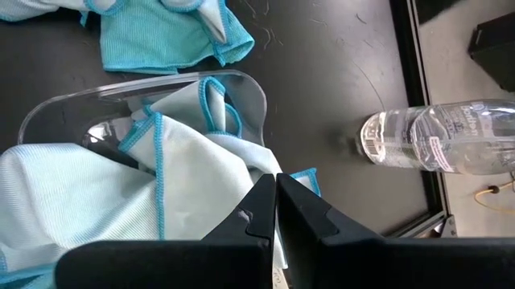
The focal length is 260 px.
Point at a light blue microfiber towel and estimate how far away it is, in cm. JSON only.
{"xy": [162, 35], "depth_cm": 26.8}
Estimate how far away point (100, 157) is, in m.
0.192
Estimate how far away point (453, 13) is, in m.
1.825
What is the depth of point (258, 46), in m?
0.331
